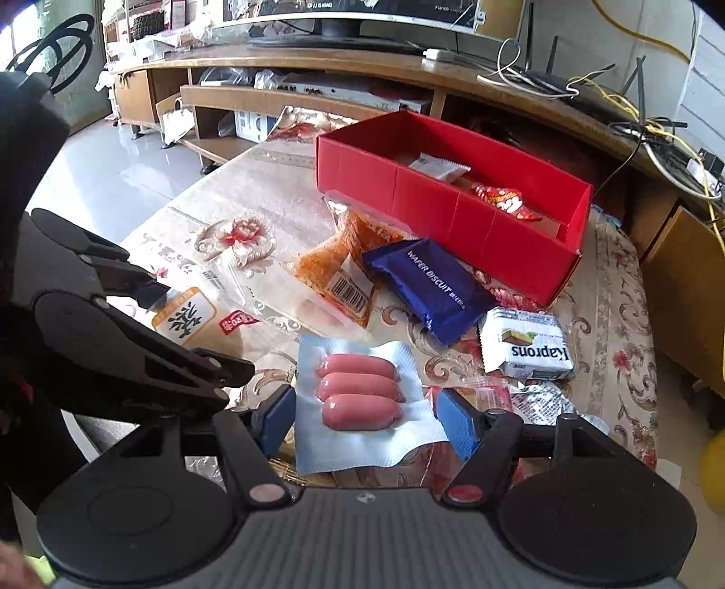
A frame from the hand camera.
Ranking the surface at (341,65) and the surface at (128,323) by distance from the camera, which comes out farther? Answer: the surface at (341,65)
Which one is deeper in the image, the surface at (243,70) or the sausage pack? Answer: the surface at (243,70)
